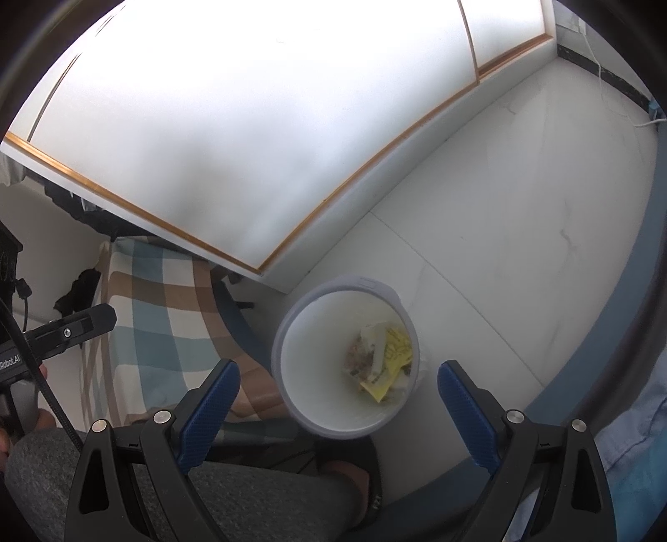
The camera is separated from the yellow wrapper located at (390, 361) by 0.449 metres.
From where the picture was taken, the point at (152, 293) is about 0.331 metres away.
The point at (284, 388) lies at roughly 0.324 metres from the camera.
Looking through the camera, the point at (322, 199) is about 0.510 metres away.
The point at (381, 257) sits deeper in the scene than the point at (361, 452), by 0.148 metres.
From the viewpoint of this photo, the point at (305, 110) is 0.343 metres away.
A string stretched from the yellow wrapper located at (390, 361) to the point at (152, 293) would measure 0.427 metres.
